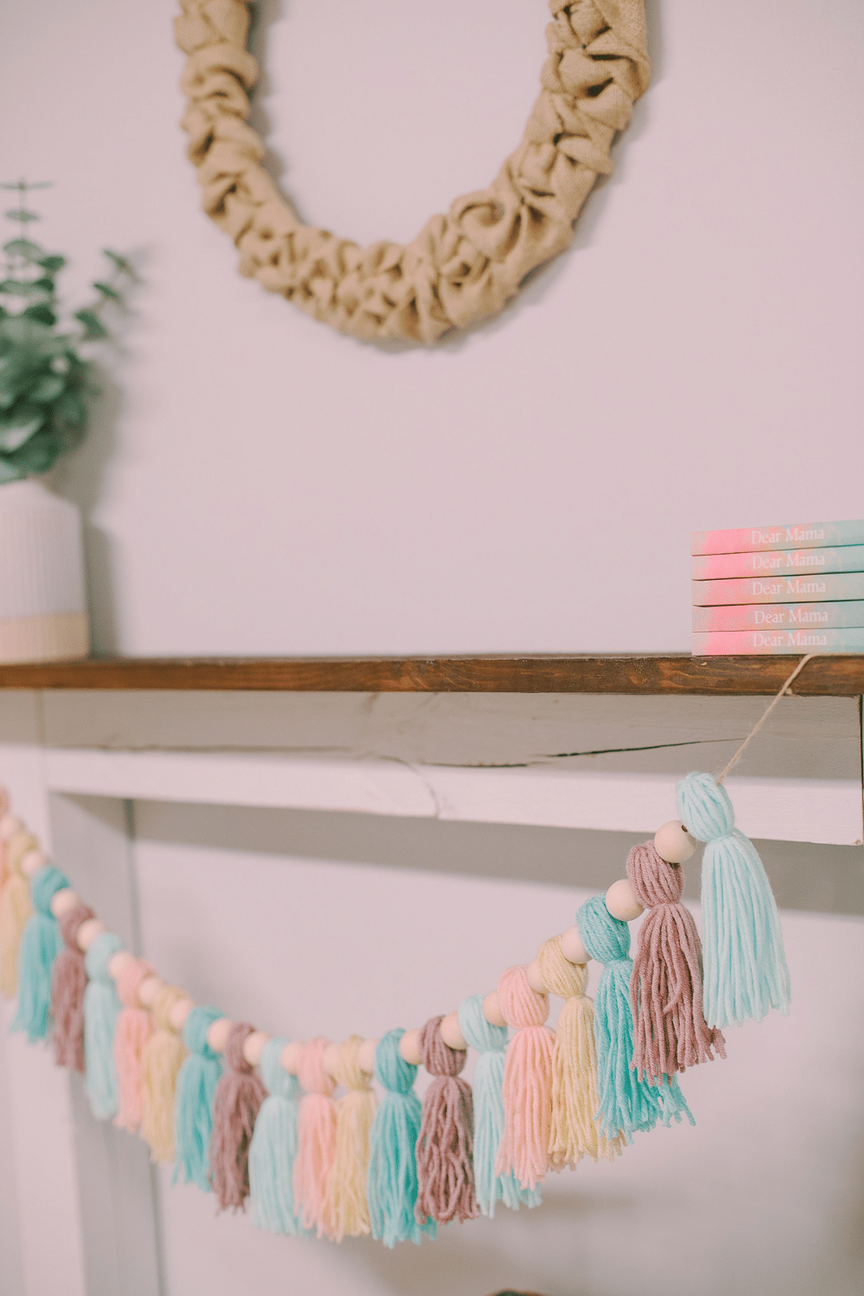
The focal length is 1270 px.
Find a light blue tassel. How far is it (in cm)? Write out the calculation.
Position in the image: (734, 911)
Endpoints: (706, 774), (755, 1020)
Apparent size = √((755 - 706)² + (1020 - 774)²) = 251 px
Actual size ≈ 11.0 cm
Distance from the camera = focal length · actual size / apparent size = 1270 · 11.0 / 251 = 55.7 cm
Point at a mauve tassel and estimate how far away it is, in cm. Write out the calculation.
Position in the image: (666, 974)
Endpoints: (651, 841), (676, 1070)
Apparent size = √((676 - 651)² + (1070 - 841)²) = 230 px
Actual size ≈ 10.3 cm
Distance from the camera = focal length · actual size / apparent size = 1270 · 10.3 / 230 = 56.9 cm
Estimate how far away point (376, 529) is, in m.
0.846
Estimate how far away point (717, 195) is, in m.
0.714
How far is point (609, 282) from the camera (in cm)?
75.0
